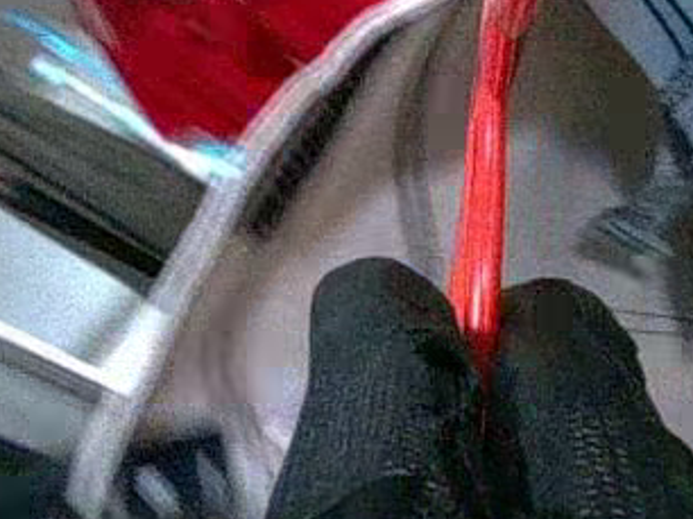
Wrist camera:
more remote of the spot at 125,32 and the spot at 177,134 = the spot at 177,134
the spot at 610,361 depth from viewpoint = 75 millimetres
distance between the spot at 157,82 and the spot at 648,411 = 887 millimetres
